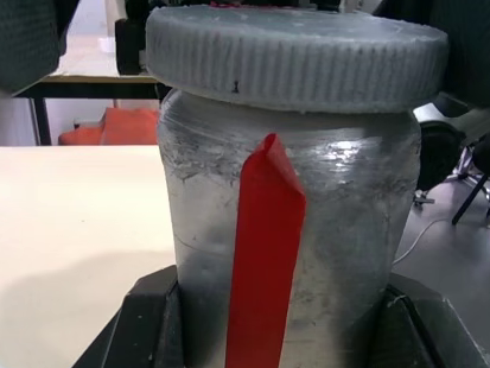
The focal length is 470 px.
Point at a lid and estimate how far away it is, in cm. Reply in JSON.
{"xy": [298, 54], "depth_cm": 5.8}
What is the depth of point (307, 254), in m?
0.069
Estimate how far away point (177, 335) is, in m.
0.081
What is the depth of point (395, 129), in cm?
6.7
